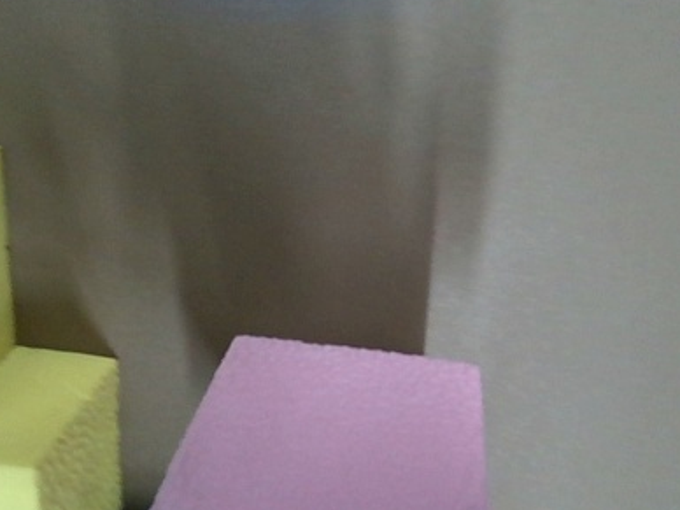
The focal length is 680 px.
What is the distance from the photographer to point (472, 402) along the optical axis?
146 mm

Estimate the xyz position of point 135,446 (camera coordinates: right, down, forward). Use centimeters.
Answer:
(-6.8, 6.4, 22.4)

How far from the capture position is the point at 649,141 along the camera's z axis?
7.43 inches

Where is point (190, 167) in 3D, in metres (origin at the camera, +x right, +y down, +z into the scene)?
(-0.042, -0.024, 0.195)

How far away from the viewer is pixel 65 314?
210 mm

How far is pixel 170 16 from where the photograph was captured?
7.20 inches

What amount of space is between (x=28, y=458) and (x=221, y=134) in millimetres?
97

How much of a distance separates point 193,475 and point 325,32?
118 mm

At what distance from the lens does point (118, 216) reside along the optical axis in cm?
20.0

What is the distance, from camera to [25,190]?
198 mm

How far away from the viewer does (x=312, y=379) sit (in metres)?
0.15

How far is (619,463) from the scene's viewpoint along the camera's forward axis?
222 millimetres

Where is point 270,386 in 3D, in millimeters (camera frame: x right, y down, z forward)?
(-15, 28, 144)

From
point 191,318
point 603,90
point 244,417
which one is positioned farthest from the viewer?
point 191,318

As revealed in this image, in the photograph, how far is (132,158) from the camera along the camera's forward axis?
0.19m

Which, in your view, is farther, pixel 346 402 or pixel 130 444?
pixel 130 444

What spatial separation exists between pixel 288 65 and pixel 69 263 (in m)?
0.09

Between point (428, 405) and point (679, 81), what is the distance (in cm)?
11.5

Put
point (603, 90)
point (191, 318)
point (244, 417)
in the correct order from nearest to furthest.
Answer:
point (244, 417)
point (603, 90)
point (191, 318)

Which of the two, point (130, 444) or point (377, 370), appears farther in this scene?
point (130, 444)

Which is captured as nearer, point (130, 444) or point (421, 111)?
point (421, 111)

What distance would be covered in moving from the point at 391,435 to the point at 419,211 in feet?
0.27

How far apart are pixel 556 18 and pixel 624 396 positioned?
11.9cm
